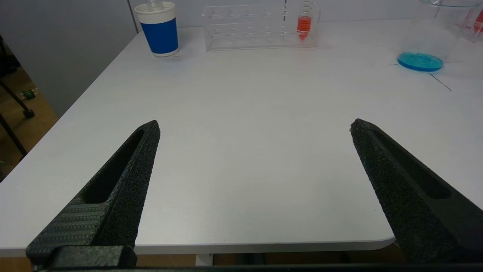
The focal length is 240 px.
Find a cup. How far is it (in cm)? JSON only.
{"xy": [156, 17], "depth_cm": 46.3}
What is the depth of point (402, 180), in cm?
8.3
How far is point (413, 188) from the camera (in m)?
0.078
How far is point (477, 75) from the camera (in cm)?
40.3
